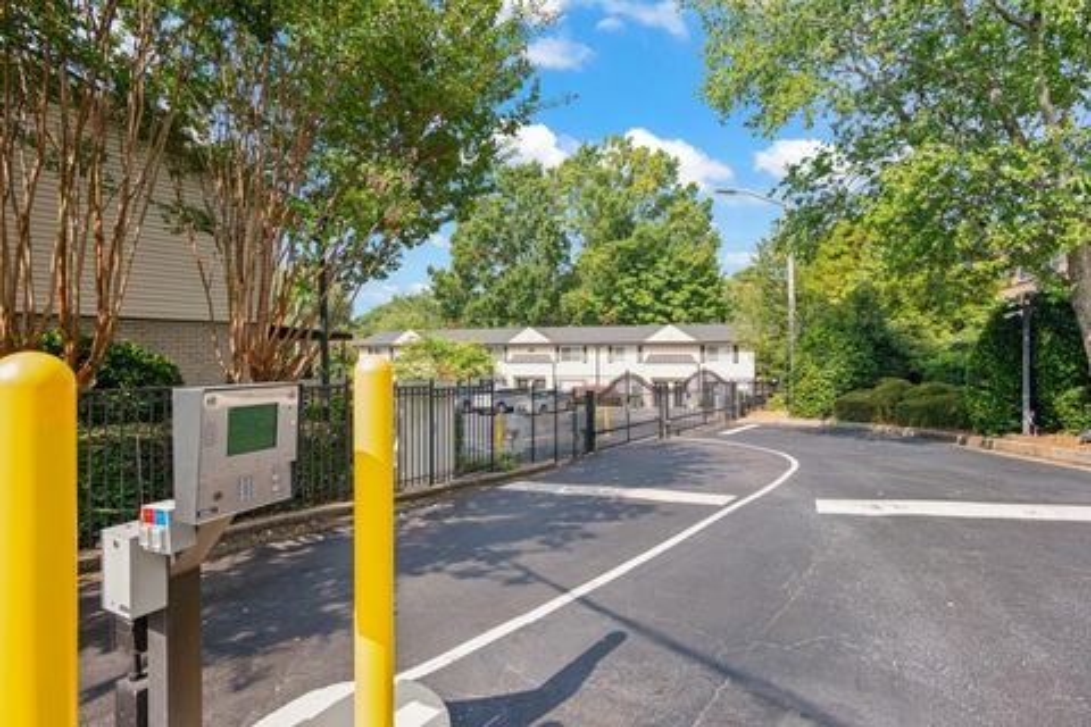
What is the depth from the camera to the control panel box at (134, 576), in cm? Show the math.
Opposite edges: (132, 521), (132, 619)
Real size across the view ≈ 31.7 cm
Size in the image = 619 - 521 = 98 px
Focal length ≈ 630 px
Depth = focal length * real size / size in the image = 630 * 31.7 / 98 = 203.8 cm
